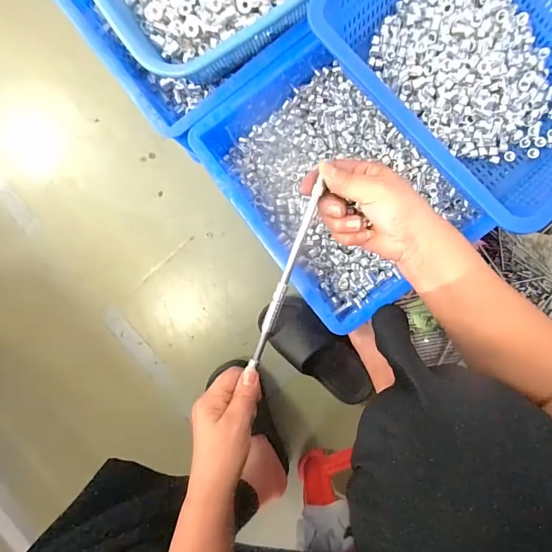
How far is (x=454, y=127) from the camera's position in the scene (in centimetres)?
40.1

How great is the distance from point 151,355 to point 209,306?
0.152 m

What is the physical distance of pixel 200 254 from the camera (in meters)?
0.782

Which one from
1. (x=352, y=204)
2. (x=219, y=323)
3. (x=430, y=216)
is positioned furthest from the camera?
(x=219, y=323)

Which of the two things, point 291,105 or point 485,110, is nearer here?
point 485,110

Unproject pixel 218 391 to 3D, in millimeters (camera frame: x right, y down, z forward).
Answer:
(-54, 115, 376)

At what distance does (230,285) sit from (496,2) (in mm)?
606

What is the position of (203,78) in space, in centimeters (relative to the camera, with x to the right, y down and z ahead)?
(-9.2, -26.0, 50.3)

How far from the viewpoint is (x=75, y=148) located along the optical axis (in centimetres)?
83.1

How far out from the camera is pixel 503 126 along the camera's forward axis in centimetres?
39.6

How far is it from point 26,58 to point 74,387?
694mm

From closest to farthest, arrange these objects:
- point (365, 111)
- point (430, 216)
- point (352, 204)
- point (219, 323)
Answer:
point (430, 216)
point (352, 204)
point (365, 111)
point (219, 323)

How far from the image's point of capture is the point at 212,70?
49.7 centimetres

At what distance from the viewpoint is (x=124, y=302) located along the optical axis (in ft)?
2.632

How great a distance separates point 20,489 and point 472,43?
1122 mm

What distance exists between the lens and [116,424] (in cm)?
80.1

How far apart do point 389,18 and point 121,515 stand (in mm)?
636

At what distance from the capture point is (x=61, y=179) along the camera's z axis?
837 mm

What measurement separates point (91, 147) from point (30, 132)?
0.139 meters

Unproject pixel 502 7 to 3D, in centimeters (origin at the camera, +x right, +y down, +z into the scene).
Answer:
(24.6, -29.1, 37.2)

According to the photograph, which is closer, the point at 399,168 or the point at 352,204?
the point at 352,204

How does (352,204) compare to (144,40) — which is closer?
(352,204)

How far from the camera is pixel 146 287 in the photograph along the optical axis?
798 mm
